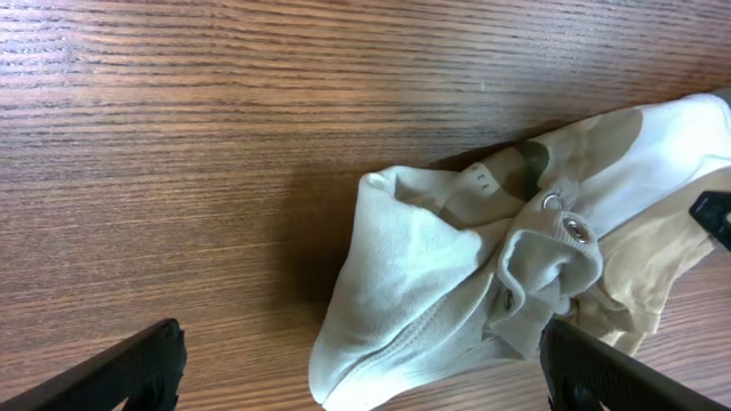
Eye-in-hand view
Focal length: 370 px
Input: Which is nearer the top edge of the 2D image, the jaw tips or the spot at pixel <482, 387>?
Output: the jaw tips
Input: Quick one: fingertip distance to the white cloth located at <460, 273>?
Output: 0.059m
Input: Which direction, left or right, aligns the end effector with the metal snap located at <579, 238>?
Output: right
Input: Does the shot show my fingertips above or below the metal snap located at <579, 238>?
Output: below
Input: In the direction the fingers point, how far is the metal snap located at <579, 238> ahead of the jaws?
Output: 0.053m
